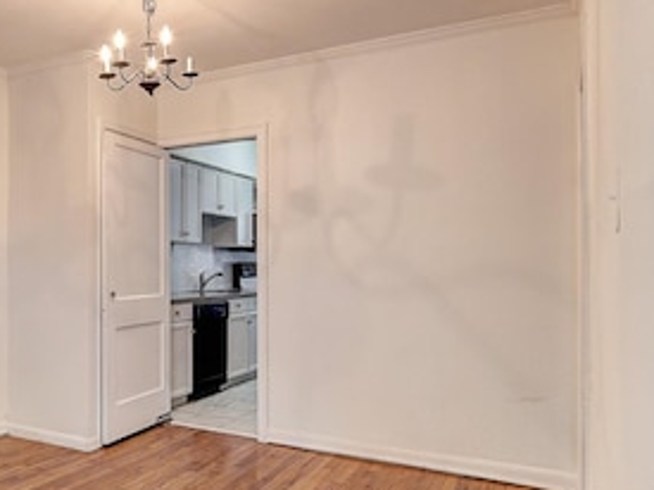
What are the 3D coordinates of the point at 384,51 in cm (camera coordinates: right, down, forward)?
(29, -117, 405)

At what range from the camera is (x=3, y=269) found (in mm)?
3990

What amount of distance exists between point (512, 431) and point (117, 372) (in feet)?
7.85

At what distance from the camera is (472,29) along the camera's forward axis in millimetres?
3888

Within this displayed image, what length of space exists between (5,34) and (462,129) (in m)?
2.71

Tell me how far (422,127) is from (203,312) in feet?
8.75

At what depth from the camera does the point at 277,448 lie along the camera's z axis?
407 centimetres

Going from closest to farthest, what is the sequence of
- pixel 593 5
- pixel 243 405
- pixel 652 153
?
1. pixel 652 153
2. pixel 593 5
3. pixel 243 405

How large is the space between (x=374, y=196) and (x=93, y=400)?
2194mm

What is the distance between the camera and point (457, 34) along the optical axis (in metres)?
3.92

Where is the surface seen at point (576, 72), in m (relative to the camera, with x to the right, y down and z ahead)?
(1.22, -0.88, 3.71)

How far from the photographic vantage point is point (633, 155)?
130cm

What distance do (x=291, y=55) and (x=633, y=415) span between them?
11.0ft

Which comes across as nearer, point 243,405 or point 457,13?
point 457,13

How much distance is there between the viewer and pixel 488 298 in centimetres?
382

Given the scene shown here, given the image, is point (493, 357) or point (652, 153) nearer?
point (652, 153)

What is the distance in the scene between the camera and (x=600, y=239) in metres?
2.16

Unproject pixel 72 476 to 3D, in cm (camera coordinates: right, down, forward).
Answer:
(-143, 131, 326)

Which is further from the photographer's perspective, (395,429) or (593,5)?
(395,429)

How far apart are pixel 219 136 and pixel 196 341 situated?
200cm

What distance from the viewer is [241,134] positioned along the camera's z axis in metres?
4.34

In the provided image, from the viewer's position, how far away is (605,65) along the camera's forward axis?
1.87 metres

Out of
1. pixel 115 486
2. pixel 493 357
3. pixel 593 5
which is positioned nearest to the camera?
pixel 593 5
